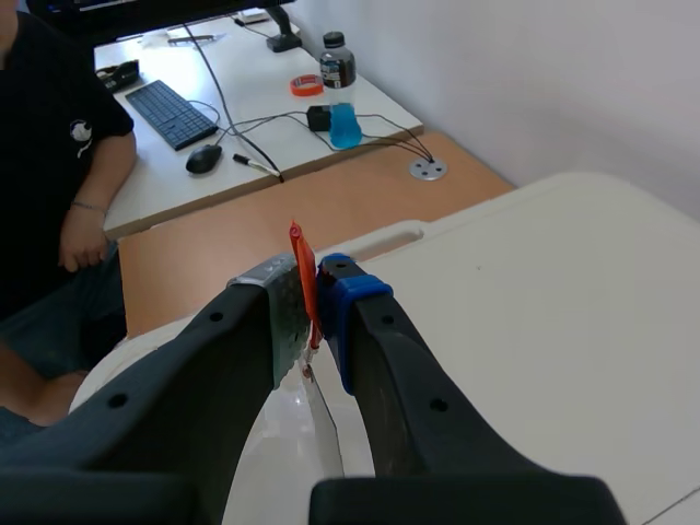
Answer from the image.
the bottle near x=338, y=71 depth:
80.8 cm
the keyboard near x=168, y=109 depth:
110.2 cm
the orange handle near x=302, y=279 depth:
11.9 cm
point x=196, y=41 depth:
145.2 cm
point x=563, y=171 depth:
68.1 cm
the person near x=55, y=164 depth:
76.2 cm
